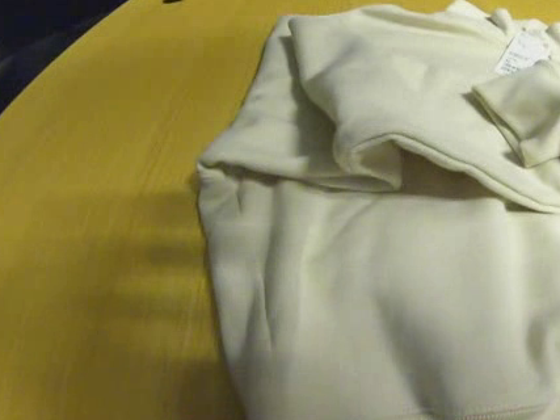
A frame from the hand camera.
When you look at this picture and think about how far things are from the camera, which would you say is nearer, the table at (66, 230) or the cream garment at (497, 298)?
the cream garment
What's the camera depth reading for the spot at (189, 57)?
roughly 36.2 centimeters
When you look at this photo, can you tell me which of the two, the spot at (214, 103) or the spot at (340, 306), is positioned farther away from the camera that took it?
the spot at (214, 103)
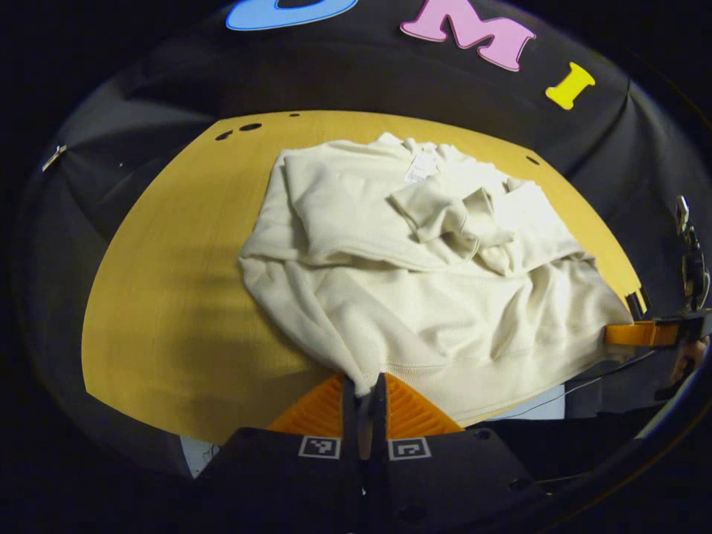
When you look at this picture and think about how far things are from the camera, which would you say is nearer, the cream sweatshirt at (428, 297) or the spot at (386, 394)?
the spot at (386, 394)
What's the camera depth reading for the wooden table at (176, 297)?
roughly 19.0 centimeters
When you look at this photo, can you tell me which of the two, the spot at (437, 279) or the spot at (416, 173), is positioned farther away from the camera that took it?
the spot at (416, 173)
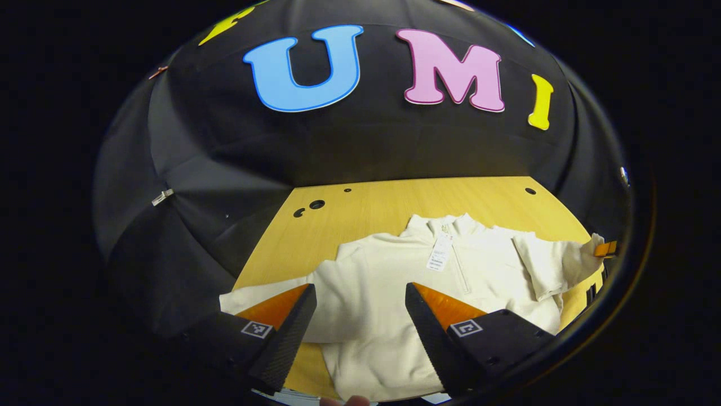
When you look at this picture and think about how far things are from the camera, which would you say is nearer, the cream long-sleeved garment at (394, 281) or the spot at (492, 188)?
the cream long-sleeved garment at (394, 281)
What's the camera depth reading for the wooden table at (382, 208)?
roughly 54.1 centimeters
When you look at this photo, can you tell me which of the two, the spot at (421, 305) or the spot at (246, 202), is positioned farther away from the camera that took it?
the spot at (246, 202)
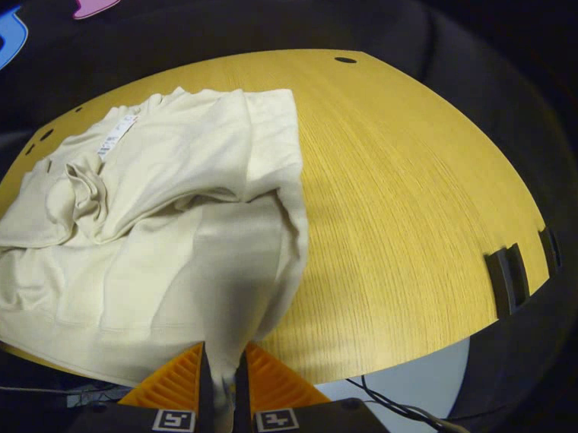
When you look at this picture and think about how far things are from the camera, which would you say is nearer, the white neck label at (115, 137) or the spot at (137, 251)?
the spot at (137, 251)
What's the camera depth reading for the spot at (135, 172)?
roughly 24.1 centimeters
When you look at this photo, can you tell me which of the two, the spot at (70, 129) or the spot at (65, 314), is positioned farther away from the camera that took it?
the spot at (70, 129)
